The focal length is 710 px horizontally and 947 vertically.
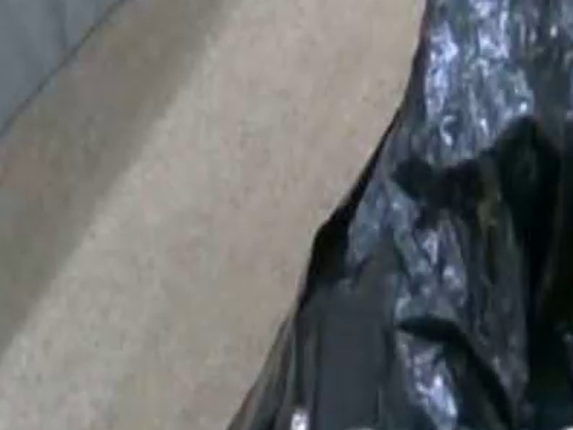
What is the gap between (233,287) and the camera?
0.516 meters

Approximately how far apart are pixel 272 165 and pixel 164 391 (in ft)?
0.531

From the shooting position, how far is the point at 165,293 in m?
0.517

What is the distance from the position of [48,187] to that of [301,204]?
197 millimetres

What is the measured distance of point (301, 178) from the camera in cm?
55.7

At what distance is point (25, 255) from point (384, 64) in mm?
310

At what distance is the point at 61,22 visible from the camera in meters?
0.602

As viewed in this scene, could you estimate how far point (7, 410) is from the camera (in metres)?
0.483

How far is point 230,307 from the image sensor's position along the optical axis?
507 millimetres

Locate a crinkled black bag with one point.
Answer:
(475,201)

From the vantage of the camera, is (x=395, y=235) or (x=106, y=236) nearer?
(x=395, y=235)

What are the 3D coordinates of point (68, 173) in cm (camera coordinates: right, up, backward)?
(-16.8, 2.4, -57.3)

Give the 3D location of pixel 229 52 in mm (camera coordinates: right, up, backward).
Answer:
(-47, 104, -624)

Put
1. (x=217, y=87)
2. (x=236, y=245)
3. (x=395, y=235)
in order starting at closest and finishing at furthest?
(x=395, y=235) < (x=236, y=245) < (x=217, y=87)

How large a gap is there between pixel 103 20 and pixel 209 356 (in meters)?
0.273

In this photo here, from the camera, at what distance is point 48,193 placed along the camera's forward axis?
0.565 m

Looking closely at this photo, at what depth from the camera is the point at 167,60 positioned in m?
0.624

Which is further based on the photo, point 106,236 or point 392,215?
point 106,236
